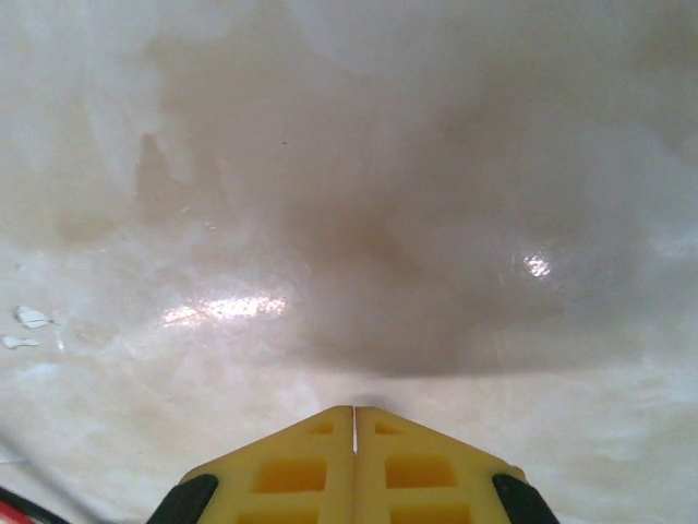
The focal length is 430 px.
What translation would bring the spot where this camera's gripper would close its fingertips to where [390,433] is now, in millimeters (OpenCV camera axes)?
(7, -5, -17)

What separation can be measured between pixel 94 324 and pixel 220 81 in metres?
0.068

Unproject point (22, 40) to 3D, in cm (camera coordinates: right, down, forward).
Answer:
(-6.2, -4.3, 8.0)

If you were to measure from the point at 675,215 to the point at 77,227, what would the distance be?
12.4cm

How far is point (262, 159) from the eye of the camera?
0.279ft

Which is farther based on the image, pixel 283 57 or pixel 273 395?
pixel 273 395

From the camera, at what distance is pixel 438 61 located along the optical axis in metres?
0.075

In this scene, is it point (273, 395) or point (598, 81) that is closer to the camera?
point (598, 81)

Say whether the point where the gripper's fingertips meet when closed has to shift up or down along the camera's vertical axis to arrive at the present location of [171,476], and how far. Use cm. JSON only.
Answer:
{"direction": "down", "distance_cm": 2.7}

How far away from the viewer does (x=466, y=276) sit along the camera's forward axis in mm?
91

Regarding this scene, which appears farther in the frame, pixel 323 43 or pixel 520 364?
pixel 520 364

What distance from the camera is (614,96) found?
0.074 metres

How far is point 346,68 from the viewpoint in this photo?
77 mm

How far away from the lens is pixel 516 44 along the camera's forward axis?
0.073 meters

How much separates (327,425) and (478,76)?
0.069 m

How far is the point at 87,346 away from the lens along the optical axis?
108mm

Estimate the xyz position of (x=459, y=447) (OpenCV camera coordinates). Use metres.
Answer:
(0.019, 0.030, 0.072)

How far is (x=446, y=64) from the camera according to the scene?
75 millimetres

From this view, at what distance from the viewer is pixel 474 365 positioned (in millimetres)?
99

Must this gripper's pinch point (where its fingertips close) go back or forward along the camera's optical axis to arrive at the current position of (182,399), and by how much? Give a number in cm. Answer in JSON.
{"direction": "forward", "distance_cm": 1.9}

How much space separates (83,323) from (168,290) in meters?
0.026

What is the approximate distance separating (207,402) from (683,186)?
0.116 meters

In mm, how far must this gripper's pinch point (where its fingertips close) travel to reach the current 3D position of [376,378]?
14

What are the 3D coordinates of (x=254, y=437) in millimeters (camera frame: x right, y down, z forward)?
(-26, 46, 115)

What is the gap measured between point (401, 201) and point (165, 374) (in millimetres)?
75
